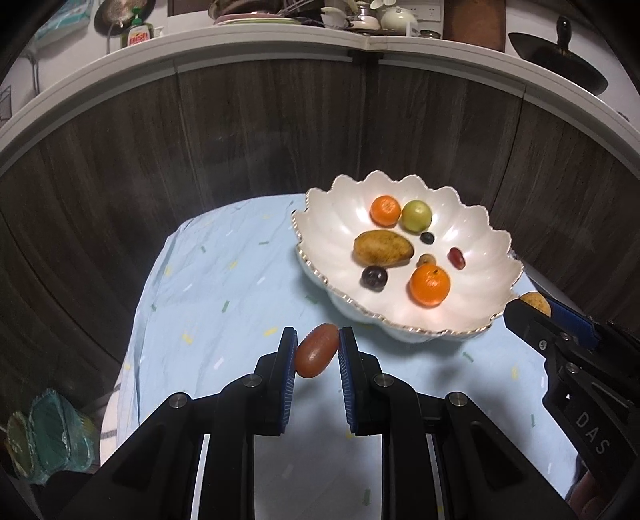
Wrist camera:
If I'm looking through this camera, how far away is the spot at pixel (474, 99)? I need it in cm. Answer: 31.2 centimetres.
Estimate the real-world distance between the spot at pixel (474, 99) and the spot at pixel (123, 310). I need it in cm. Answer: 86.0 centimetres.
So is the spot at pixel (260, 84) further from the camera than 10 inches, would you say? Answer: Yes.
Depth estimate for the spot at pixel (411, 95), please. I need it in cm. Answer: 41.5 centimetres.
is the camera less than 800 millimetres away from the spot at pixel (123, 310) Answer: Yes.
